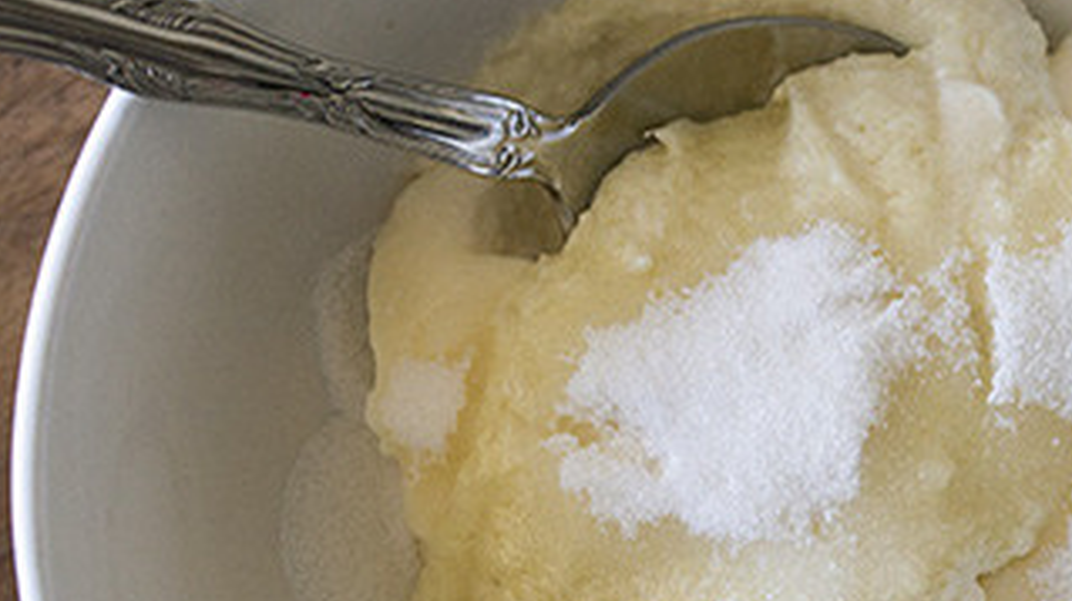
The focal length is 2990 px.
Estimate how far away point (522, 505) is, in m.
0.297
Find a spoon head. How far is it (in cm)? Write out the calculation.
Location: (690, 92)
Edges: (539, 166), (878, 31)
Size in the image = √((878 − 539)² + (166 − 31)²) = 365 px
True size ≈ 3.8 cm
Distance from the camera = focal length × true size / size in the image = 2990 × 3.8 / 365 = 31.1 cm
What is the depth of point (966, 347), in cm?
29.6
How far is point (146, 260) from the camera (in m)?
0.287
